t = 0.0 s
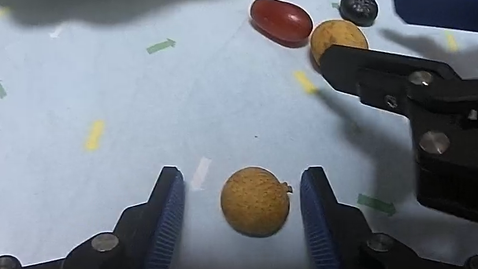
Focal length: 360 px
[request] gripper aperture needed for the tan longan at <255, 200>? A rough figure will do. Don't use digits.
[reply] twenty-three millimetres
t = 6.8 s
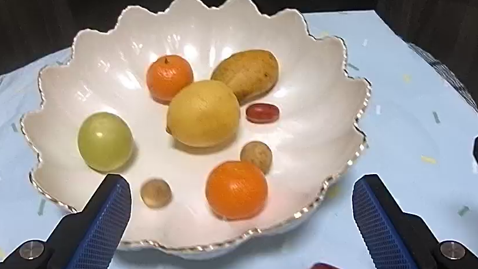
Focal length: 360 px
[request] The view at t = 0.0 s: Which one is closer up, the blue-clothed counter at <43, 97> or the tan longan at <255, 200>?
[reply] the tan longan
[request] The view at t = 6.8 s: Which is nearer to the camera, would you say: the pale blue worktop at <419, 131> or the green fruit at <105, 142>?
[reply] the green fruit
